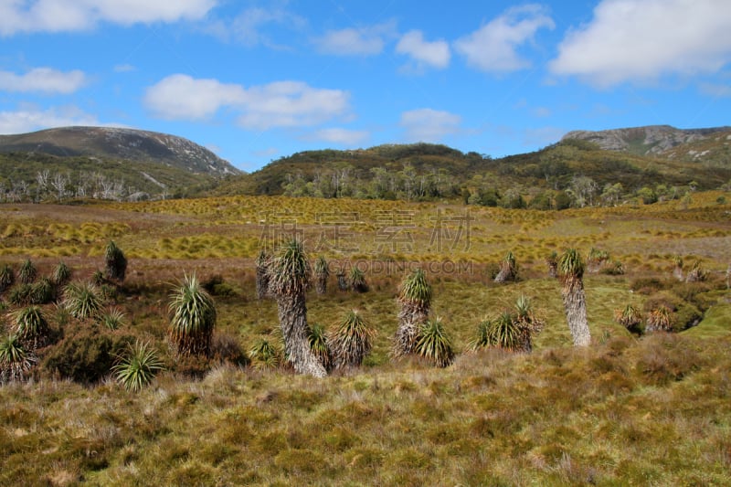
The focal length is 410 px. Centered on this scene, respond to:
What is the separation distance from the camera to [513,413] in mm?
8523

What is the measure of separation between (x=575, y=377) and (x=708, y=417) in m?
2.73

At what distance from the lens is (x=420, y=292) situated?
15.8m

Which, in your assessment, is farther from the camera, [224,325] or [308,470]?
[224,325]

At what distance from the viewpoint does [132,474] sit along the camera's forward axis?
680 centimetres

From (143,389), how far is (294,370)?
15.4 ft

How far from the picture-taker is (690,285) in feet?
84.1

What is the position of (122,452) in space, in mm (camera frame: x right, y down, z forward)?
(-4357, 3758, 7434)

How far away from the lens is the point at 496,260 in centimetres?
4200

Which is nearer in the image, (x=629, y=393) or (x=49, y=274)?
(x=629, y=393)

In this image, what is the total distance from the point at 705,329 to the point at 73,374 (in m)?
24.3

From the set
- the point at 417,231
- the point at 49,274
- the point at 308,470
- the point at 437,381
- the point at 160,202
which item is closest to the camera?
the point at 308,470

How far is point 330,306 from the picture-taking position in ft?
87.1

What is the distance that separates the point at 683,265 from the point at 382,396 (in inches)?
1416

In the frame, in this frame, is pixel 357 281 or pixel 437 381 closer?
pixel 437 381

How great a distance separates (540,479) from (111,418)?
8.31 m

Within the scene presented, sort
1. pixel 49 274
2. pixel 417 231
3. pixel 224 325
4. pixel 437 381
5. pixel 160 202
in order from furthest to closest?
pixel 160 202
pixel 417 231
pixel 49 274
pixel 224 325
pixel 437 381

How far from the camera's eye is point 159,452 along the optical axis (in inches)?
293

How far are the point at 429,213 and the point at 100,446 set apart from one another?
72161 millimetres

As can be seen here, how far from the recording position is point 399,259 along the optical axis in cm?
4219

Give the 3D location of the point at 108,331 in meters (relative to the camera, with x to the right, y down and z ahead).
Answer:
(-9.10, 3.10, 14.65)

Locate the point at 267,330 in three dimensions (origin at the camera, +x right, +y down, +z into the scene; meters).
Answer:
(-5.20, 4.59, 21.89)

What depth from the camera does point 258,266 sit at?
1105 inches
